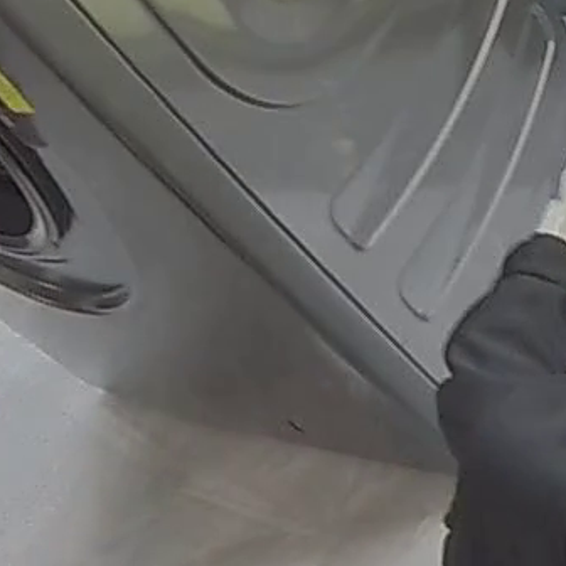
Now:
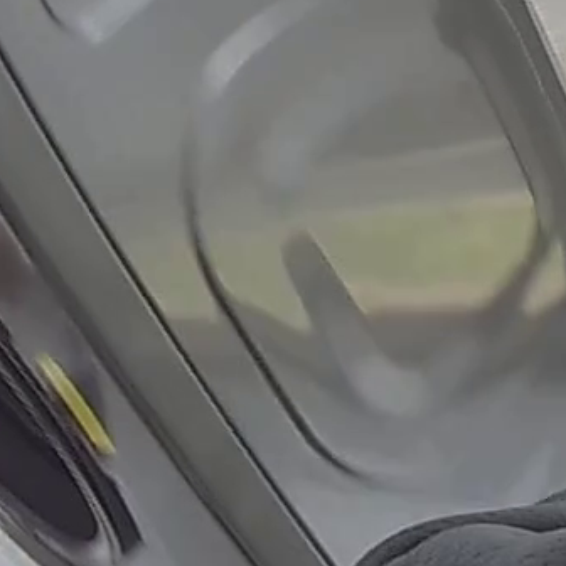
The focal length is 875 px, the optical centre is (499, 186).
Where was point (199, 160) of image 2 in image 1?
out of view
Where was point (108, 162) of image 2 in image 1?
out of view
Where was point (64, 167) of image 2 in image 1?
out of view
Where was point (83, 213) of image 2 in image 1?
out of view
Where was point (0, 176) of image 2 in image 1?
out of view
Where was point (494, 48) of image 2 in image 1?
out of view
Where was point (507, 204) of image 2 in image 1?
out of view
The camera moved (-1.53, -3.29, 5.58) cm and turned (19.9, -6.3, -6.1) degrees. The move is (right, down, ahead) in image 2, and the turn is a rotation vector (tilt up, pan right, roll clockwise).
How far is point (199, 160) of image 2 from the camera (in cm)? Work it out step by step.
In image 1: out of view, so can't triangulate
Depth by eye: about 38.1 cm
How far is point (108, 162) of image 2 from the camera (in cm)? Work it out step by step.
In image 1: out of view, so can't triangulate
Depth by eye: about 34.4 cm
